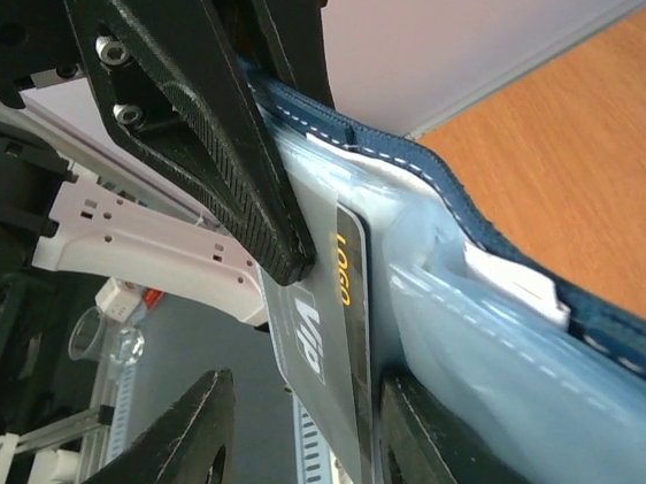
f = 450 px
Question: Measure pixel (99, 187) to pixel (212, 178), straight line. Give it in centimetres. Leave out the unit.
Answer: 27.4

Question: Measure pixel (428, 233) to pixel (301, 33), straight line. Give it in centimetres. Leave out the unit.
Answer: 5.3

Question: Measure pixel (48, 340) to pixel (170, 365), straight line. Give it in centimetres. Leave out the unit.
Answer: 306.7

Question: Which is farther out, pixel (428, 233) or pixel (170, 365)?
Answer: pixel (170, 365)

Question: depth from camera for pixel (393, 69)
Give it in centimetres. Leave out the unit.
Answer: 60.6

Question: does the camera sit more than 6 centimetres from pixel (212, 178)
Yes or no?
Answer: yes

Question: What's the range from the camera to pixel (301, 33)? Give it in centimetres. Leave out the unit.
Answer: 9.2

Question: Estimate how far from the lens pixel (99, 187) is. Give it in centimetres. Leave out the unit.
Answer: 33.7

